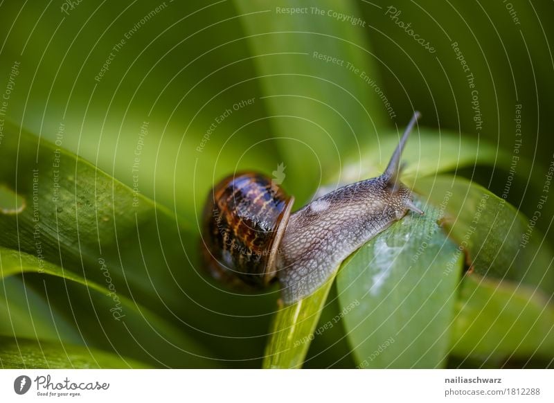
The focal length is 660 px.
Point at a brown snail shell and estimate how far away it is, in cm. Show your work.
Pixel: (244, 228)
Endpoints: (236, 285), (253, 172)
Size in the image = sqrt((253 - 236)^2 + (285 - 172)^2) = 114 px
True size: about 2.8 cm
Depth = focal length * true size / size in the image = 660 * 2.8 / 114 = 16.2 cm
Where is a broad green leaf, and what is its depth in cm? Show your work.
Pixel: (401, 295)
Endpoints: (383, 367), (422, 203)
Size in the image = sqrt((422 - 383)^2 + (367 - 203)^2) = 169 px
True size: about 3.7 cm
Depth = focal length * true size / size in the image = 660 * 3.7 / 169 = 14.4 cm
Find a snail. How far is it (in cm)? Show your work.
Pixel: (301, 234)
Endpoints: (203, 253), (411, 196)
Size in the image = sqrt((411 - 203)^2 + (253 - 196)^2) = 216 px
True size: about 5.2 cm
Depth = focal length * true size / size in the image = 660 * 5.2 / 216 = 15.9 cm
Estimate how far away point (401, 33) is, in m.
0.177
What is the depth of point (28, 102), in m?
0.168
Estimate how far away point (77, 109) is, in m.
0.169
